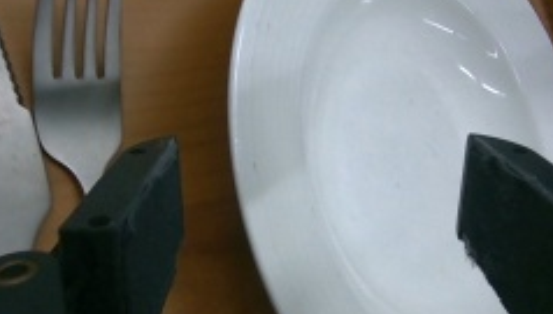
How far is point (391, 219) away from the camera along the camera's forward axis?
0.196 metres

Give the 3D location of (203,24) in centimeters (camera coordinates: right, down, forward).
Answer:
(-2.5, -4.5, 17.1)

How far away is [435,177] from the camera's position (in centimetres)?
21.6

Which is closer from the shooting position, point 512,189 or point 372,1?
point 512,189

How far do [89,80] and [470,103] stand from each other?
0.556 ft

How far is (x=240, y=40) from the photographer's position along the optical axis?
13.2 centimetres

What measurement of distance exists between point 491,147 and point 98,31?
0.112m

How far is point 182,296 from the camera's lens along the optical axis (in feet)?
0.486

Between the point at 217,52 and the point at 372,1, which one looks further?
the point at 372,1

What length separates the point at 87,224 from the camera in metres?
0.068

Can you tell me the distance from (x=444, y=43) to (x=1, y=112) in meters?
0.183

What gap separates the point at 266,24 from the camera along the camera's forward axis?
141 millimetres

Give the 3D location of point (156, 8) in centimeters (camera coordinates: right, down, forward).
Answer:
(-3.9, -4.8, 16.2)

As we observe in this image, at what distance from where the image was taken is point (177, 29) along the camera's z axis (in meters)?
0.165

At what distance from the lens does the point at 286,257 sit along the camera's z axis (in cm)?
13.0

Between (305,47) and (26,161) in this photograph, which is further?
(305,47)

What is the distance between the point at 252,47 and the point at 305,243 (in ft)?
0.180

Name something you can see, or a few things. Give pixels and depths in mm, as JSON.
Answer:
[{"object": "round white plate", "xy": [393, 110], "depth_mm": 210}, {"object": "fork", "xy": [75, 75], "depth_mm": 140}]
